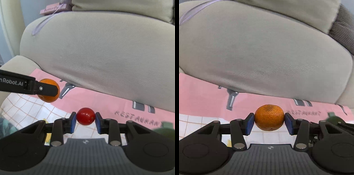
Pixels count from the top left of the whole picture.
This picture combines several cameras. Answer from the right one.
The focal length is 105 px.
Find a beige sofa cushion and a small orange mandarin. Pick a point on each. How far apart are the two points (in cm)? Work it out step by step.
Beige sofa cushion: at (263, 52), depth ~ 31.0 cm
Small orange mandarin: at (269, 117), depth ~ 12.3 cm
Offset across the image ~ 15.1 cm
Depth offset = 31.0 - 12.3 = 18.7 cm
Total distance = sqrt(offset across the image**2 + depth offset**2) = sqrt(15.1**2 + 18.7**2) = 24.0 cm
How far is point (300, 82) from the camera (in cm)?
38.4
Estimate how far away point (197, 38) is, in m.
0.245
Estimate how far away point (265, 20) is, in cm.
27.4
